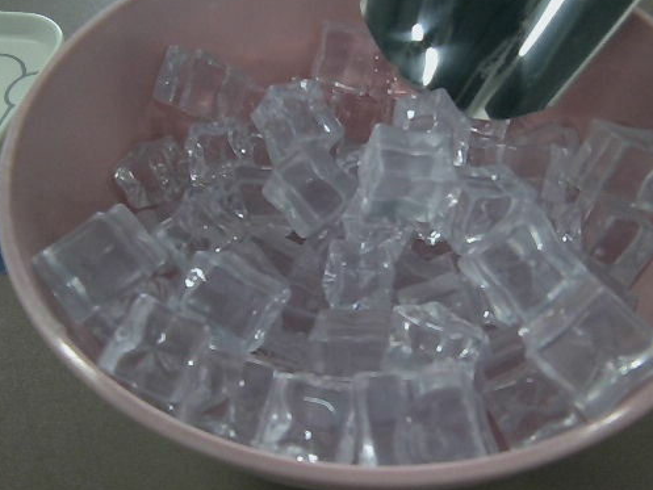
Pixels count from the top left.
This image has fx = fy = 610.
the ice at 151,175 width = 1 in
